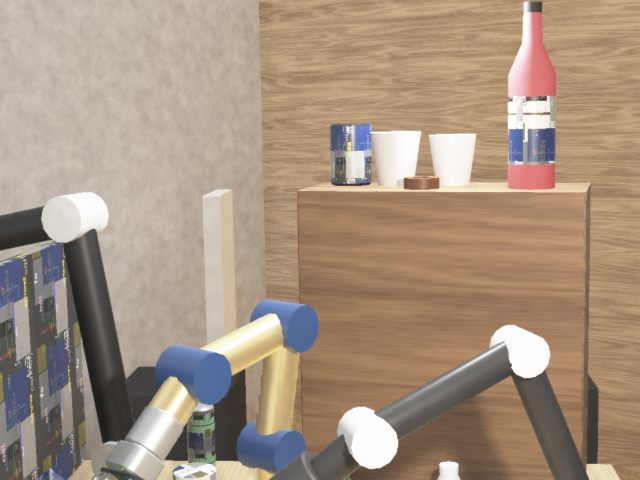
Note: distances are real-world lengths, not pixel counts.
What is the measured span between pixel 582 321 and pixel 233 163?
345.5cm

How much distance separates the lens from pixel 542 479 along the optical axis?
5.521 feet

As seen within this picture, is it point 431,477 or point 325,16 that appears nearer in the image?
point 431,477

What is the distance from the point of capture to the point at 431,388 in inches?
48.70

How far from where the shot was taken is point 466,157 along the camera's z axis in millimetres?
1780

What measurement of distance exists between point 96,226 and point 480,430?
706 millimetres

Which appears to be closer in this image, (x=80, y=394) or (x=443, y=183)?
(x=443, y=183)

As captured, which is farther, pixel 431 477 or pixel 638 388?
pixel 638 388

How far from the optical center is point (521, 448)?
5.532ft

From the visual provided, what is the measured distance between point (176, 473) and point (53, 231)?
1.387ft

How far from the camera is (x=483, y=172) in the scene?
448.3 centimetres

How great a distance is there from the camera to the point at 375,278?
1720 millimetres

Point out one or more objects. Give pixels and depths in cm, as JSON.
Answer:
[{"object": "cup", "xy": [395, 156], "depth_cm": 178.4}]

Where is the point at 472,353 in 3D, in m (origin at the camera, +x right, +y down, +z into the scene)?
(0.249, 0.185, 1.689)

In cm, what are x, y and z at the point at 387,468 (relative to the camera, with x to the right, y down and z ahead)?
(11.5, 38.8, 175.6)

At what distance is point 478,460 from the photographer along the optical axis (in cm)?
170.9

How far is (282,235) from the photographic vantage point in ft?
16.821

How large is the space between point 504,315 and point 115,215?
290.0cm
